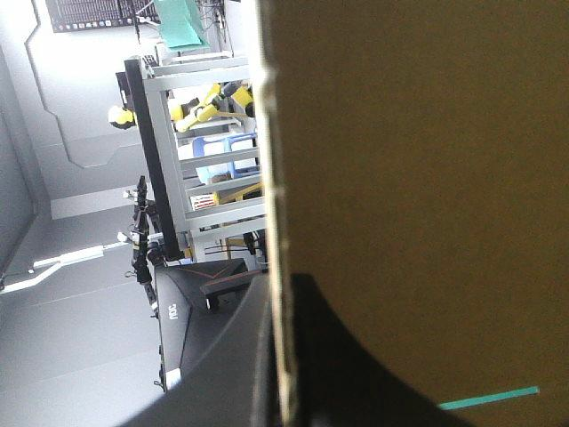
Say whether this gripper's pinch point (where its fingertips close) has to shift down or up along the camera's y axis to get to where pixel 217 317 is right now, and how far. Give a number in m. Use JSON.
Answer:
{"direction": "down", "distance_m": 0.409}

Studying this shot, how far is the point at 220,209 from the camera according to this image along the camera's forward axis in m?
1.972

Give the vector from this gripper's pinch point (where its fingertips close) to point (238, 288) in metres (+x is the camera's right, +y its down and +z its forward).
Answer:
(-0.155, 0.320, 1.469)

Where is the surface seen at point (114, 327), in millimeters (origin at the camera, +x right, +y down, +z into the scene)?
(-1275, 1043, 3386)

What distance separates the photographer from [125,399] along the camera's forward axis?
286.5cm

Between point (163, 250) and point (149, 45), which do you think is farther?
point (149, 45)

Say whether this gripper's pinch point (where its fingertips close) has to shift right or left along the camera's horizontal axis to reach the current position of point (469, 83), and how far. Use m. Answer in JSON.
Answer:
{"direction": "right", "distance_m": 0.055}

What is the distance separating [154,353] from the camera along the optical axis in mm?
3164

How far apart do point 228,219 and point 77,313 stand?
2.255 meters

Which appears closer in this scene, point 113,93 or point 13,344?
point 13,344

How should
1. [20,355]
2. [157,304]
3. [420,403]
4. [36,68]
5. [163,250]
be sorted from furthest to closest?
1. [36,68]
2. [20,355]
3. [163,250]
4. [157,304]
5. [420,403]

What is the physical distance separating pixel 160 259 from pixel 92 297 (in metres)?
2.090

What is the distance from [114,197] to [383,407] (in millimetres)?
5704

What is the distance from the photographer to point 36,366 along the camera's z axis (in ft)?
10.222

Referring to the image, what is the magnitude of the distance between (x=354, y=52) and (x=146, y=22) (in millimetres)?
4196

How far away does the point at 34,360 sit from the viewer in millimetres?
3163

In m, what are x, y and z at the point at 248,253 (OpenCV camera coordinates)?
(-0.192, 0.363, 2.582)

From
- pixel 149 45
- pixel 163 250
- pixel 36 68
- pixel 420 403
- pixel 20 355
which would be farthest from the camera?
pixel 36 68

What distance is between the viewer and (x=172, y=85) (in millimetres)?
1677

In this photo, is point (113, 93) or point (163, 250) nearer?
point (163, 250)

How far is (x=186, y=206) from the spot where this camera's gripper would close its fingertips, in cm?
180.6

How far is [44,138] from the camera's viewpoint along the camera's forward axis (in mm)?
5172

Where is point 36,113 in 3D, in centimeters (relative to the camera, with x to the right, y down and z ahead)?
(-278.3, -89.1, 506.3)

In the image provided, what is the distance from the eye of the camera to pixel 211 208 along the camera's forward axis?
6.517ft

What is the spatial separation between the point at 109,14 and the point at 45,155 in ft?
5.916

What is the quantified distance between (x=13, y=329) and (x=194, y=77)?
2.884 meters

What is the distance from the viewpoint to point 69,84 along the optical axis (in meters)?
5.011
